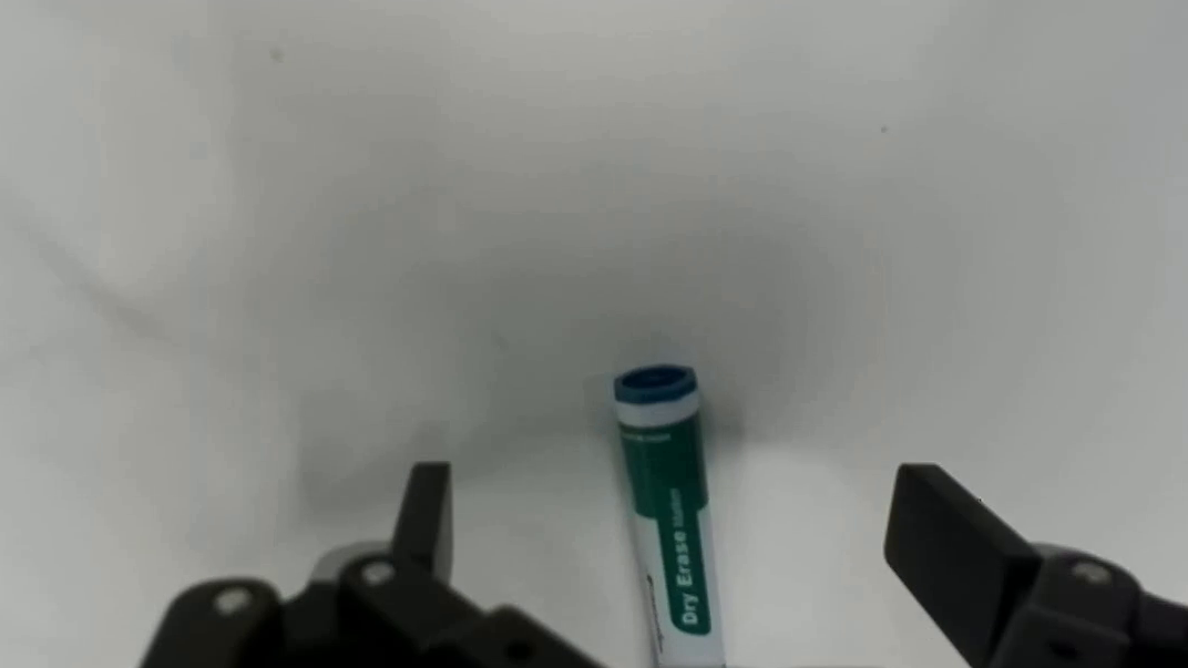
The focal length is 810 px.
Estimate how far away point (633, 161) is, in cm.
18.3
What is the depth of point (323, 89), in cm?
17.7
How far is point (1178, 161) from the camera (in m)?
0.185
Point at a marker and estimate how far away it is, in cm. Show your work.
Location: (658, 394)
Edge pixels: (635, 523), (708, 514)
Size in pixels = √((708 - 635)² + (523 - 514)²) = 74 px
True size ≈ 1.8 cm
Distance = focal length · true size / size in pixels = 810 · 1.8 / 74 = 19.7 cm
